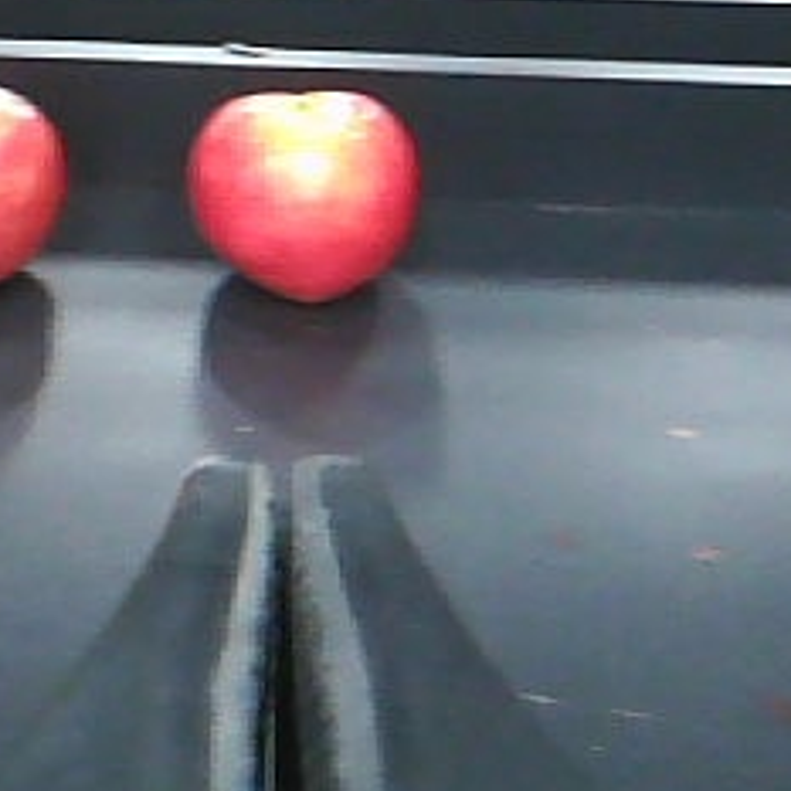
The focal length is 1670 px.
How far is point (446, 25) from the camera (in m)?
0.924
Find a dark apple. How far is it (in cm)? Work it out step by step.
Pixel: (303, 178)
Opposite edges: (188, 195), (415, 195)
Span in the image = 415 − 188 = 227 px
Real span ≈ 9.9 cm
Distance = focal length × real span ÷ span in the image = 1670 × 9.9 ÷ 227 = 72.8 cm
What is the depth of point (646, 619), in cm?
54.9
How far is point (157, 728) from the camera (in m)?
0.081
